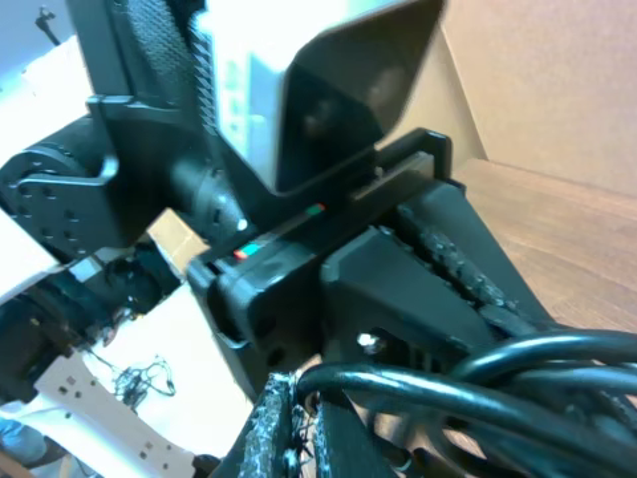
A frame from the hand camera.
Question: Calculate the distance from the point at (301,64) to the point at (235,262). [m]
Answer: ~0.058 metres.

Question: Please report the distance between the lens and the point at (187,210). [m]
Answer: ~0.192 metres.

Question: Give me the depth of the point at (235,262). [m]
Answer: ~0.112 metres.

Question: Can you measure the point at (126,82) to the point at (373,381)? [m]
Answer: ~0.153 metres.

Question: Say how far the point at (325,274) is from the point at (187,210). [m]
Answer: ~0.104 metres.

